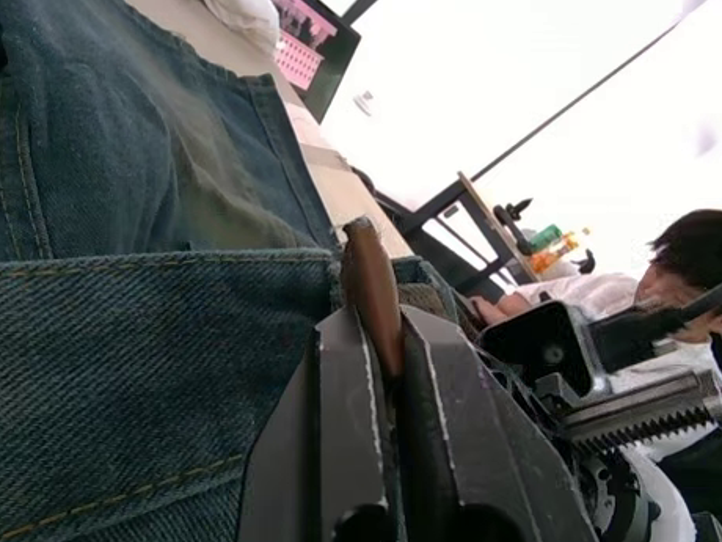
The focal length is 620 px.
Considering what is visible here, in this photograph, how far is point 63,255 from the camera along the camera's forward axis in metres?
0.172

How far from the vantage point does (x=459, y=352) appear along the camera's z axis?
0.258ft

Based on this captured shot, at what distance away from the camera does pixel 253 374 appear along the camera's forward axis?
0.416 feet

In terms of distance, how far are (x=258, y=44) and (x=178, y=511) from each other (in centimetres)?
60.6

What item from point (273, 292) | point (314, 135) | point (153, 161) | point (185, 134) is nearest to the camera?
point (273, 292)

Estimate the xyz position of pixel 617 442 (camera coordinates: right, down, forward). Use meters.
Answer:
(0.081, 0.055, 0.199)

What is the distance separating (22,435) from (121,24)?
31.9cm

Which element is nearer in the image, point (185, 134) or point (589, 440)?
point (589, 440)

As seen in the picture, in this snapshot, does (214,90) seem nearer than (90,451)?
No

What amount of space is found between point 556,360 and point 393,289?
16.5cm

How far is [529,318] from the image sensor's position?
0.248 m

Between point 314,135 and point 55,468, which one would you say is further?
point 314,135

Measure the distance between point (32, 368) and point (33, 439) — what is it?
0.039 feet

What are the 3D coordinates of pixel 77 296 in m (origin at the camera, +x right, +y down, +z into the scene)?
(-0.051, 0.005, 0.109)

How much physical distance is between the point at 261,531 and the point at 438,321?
0.040 meters

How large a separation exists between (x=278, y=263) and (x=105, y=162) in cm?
10.8

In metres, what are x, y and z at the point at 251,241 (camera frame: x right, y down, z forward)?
(-0.053, -0.014, 0.299)

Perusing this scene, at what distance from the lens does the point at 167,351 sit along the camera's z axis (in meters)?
0.115

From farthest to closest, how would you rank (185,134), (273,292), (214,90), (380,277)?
1. (214,90)
2. (185,134)
3. (273,292)
4. (380,277)

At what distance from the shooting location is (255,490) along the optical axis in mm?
62

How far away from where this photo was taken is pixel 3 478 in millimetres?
90

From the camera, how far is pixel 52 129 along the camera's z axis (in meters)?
0.200

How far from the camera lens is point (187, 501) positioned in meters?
0.109
